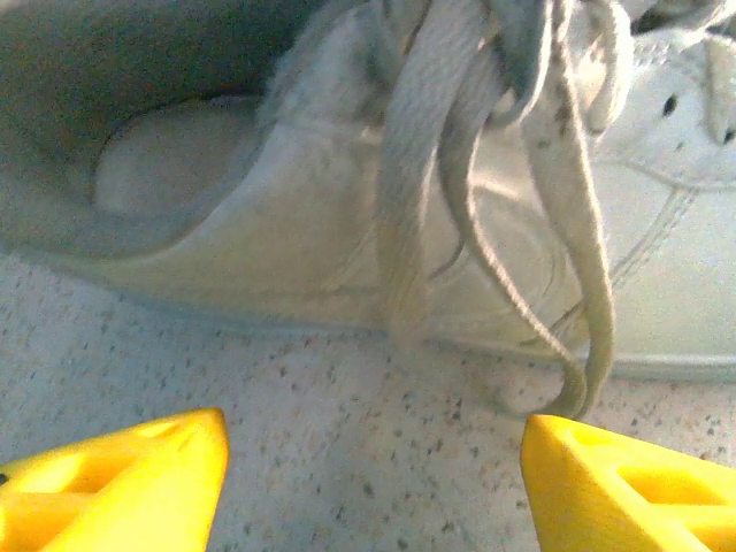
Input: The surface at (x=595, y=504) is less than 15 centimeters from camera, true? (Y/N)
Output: Y.
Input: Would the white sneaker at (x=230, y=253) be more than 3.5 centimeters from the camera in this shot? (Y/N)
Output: Y.
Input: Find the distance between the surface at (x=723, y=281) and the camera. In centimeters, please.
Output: Roughly 9.6 centimeters.
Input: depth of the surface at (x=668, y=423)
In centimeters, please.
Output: Roughly 13.2 centimeters.
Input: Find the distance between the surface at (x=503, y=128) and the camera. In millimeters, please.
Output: Roughly 71 millimeters.
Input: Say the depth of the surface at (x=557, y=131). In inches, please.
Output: Roughly 2.8 inches.
